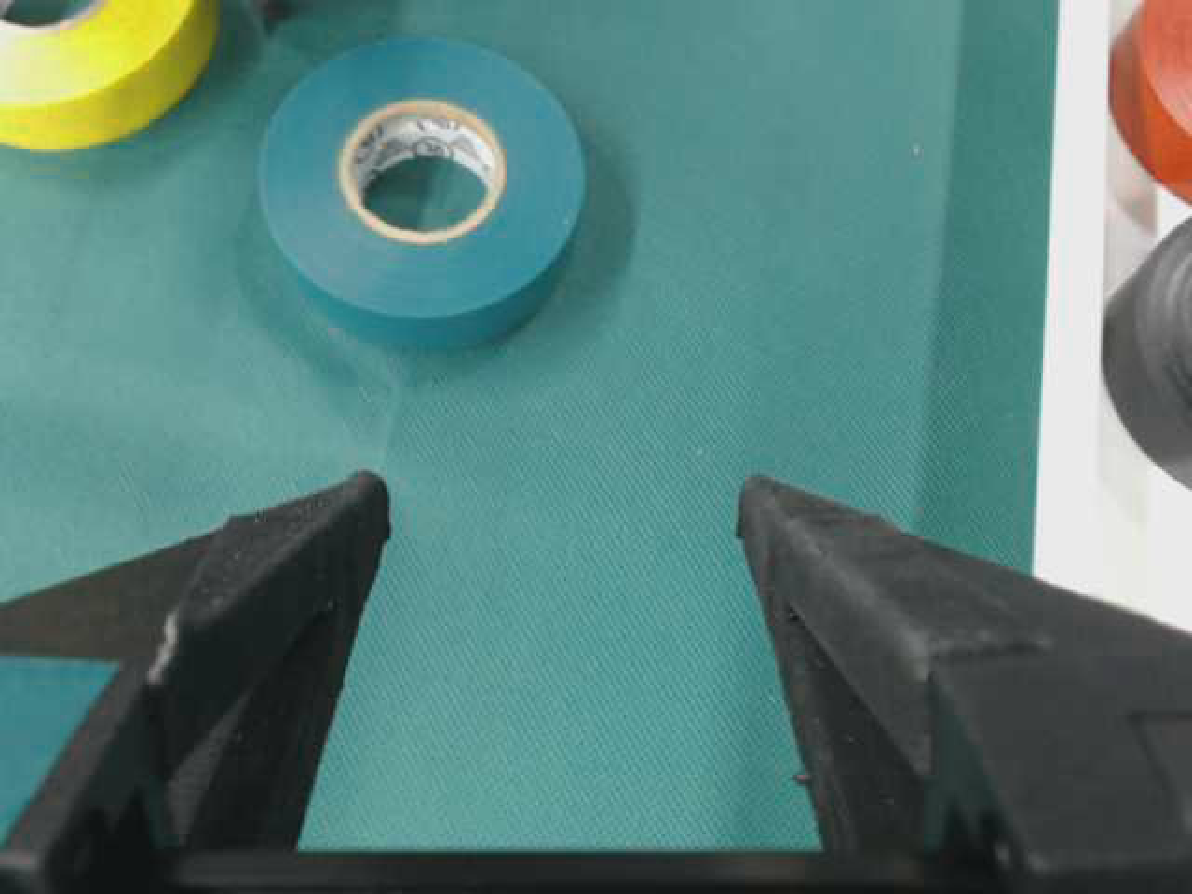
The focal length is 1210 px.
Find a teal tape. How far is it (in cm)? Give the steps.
Pixel: (386, 103)
Endpoints: (261, 192), (582, 192)
Span in pixels = 582 - 261 = 321 px
True span ~ 7.1 cm
Distance from the camera = focal length * true span / span in pixels = 1210 * 7.1 / 321 = 26.8 cm
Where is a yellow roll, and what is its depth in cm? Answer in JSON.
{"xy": [88, 79], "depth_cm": 27.3}
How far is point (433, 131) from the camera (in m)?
0.281
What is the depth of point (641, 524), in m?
0.265
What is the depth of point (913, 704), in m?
0.098
